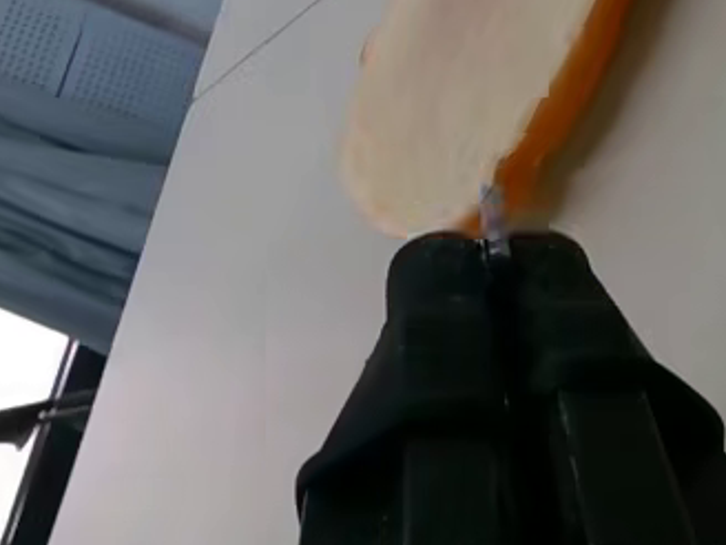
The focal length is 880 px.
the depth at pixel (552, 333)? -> 72 mm
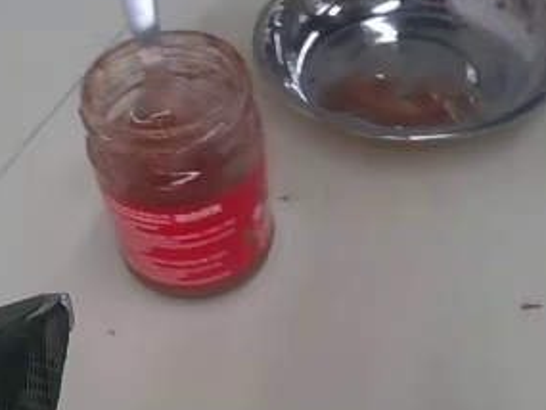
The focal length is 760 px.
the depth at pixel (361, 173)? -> 304 mm
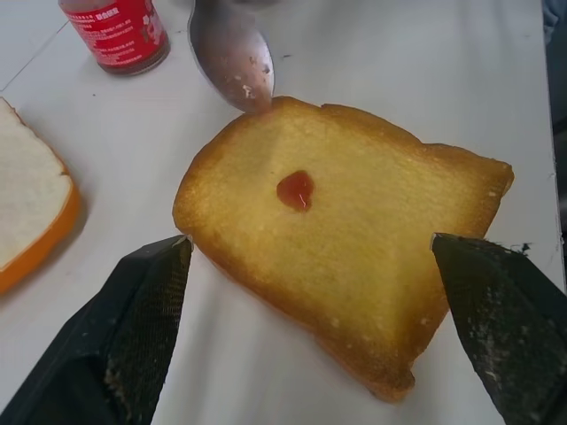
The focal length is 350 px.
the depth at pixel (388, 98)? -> 208 mm
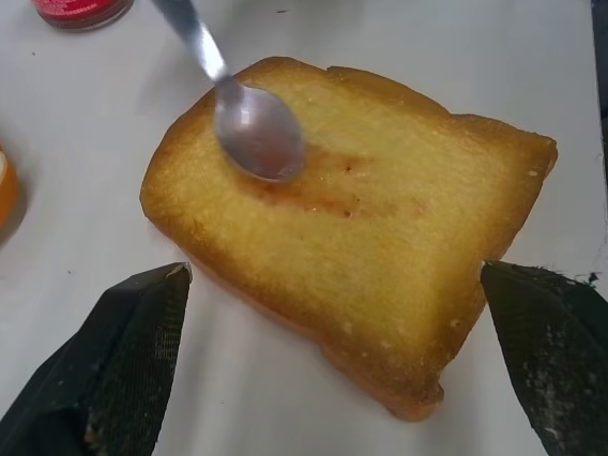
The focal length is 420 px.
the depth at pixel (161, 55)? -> 229 mm
